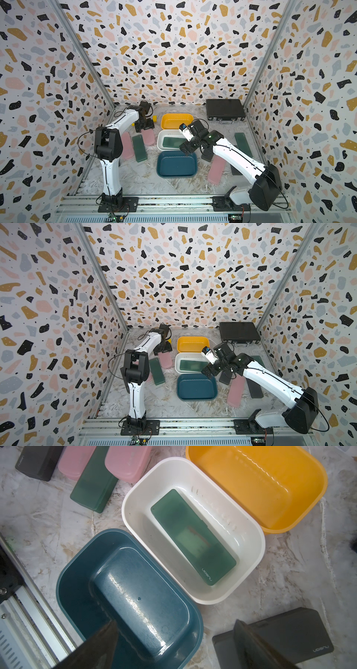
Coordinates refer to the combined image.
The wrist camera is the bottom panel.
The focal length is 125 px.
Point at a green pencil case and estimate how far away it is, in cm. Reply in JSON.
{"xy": [193, 536], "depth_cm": 25.6}
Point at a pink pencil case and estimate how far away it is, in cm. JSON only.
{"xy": [127, 463], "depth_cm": 26.1}
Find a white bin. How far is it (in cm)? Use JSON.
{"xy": [249, 546], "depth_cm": 22.9}
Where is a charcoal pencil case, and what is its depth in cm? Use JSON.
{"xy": [289, 629], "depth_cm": 22.2}
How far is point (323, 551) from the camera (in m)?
0.262
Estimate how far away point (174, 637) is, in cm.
25.0
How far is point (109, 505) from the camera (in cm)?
30.2
